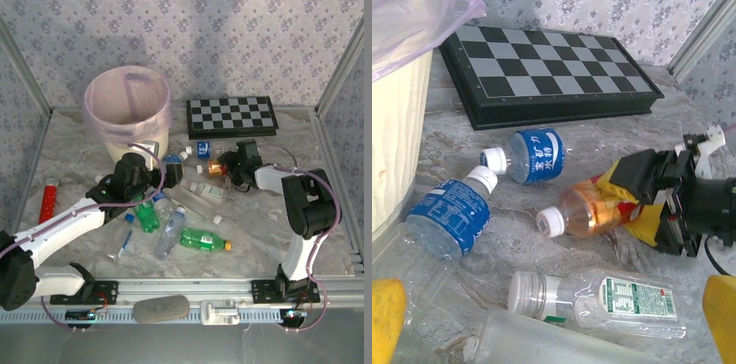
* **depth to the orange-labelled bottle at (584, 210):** 31.5 cm.
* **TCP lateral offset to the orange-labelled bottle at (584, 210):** Right: 3.4 cm.
